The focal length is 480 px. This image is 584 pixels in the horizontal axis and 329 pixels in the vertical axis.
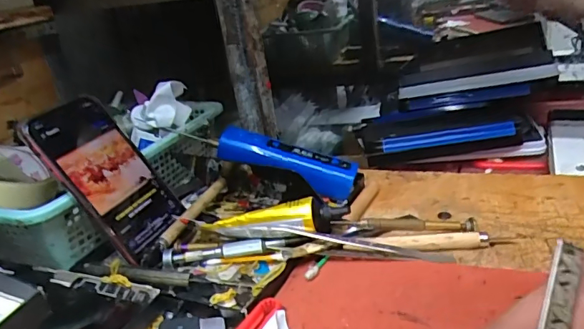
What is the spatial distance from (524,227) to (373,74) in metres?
0.568

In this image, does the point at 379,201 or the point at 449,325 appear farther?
the point at 379,201

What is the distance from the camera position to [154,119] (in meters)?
0.449

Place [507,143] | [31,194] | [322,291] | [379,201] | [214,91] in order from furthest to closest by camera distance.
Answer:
[214,91] > [507,143] > [379,201] > [31,194] > [322,291]

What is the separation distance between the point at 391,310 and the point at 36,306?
0.199 metres

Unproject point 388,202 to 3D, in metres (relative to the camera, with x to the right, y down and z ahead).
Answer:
(0.087, 0.034, 0.428)

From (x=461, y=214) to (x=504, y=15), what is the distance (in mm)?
758

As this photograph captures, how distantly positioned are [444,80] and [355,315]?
1.121 feet

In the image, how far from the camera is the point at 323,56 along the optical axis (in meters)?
0.887

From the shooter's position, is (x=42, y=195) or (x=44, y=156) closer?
(x=44, y=156)

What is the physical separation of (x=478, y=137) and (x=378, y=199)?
138 millimetres

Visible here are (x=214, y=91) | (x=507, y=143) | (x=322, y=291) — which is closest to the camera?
(x=322, y=291)

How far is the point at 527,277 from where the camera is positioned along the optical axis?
0.981 ft

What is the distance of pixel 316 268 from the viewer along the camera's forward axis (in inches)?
13.30

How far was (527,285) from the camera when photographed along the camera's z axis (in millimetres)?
292

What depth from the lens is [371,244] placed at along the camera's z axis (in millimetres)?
343

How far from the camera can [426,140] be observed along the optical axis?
0.499 metres

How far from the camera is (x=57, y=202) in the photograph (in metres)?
0.348

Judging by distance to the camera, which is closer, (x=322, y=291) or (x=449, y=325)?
(x=449, y=325)

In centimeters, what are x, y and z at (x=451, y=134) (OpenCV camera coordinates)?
(16.4, -3.1, 49.1)

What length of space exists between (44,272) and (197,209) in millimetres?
126

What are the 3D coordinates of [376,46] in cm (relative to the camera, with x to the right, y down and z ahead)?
(15.6, -21.7, 87.8)

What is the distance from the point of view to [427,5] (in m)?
1.146
